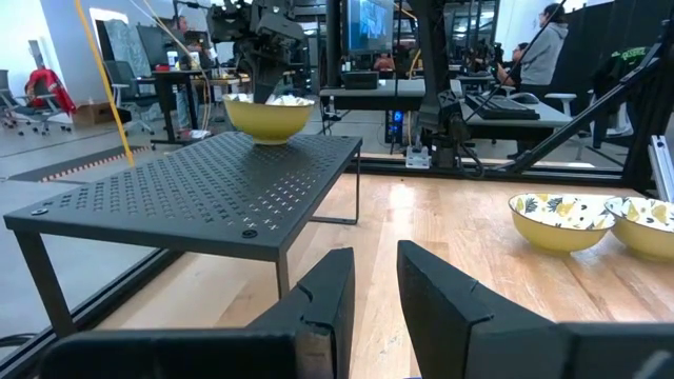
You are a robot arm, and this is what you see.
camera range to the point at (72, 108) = 454.4 centimeters
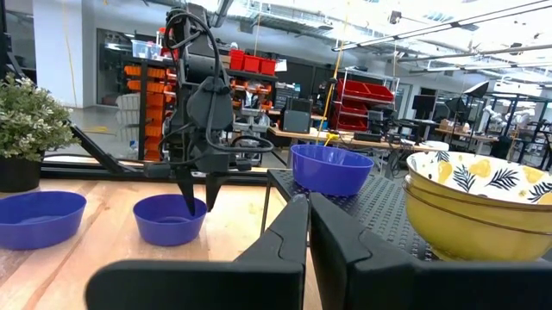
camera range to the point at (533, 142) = 364.9 centimeters
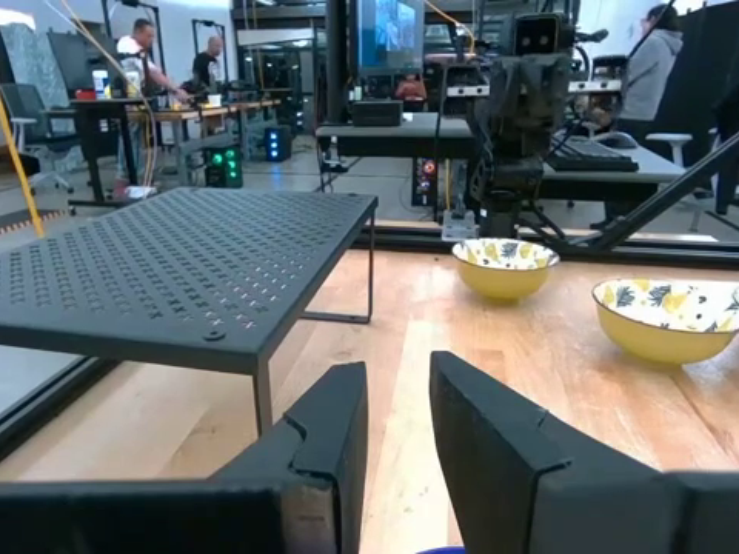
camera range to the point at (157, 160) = 400.4 centimeters
